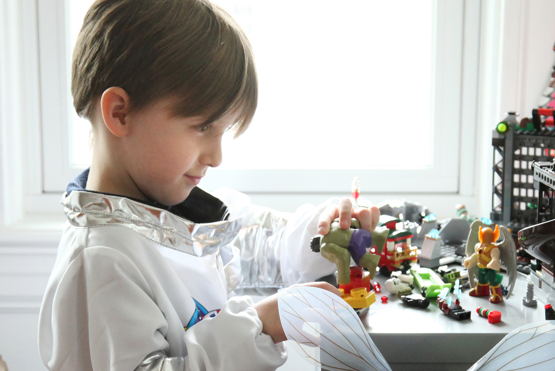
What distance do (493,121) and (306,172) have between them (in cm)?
34

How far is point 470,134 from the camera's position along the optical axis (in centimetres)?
161

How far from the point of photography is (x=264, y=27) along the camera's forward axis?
63.2 inches

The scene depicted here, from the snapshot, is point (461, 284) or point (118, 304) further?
point (461, 284)

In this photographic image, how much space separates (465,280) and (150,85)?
465 millimetres

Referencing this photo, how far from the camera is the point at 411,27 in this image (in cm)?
162

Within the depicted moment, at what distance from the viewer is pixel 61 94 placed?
159cm

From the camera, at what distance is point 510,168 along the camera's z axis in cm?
127

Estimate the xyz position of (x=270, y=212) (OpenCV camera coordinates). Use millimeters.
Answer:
(-11, 39, 1279)

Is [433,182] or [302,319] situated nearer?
[302,319]

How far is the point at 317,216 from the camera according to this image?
1.18 m

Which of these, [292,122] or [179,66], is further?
[292,122]

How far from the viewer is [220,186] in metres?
1.60

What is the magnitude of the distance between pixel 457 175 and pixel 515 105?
21cm

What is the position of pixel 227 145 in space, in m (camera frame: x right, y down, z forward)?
(-0.09, -0.07, 1.62)

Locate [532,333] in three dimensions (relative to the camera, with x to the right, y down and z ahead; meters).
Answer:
(0.25, 0.14, 0.85)

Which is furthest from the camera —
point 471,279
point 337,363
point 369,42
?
point 369,42

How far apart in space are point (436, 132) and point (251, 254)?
0.52 meters

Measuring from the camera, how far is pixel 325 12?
161 cm

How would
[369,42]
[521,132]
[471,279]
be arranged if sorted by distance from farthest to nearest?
[369,42]
[521,132]
[471,279]

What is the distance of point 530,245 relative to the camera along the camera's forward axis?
970mm

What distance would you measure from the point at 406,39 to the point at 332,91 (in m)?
0.16

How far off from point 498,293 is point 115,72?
50 cm
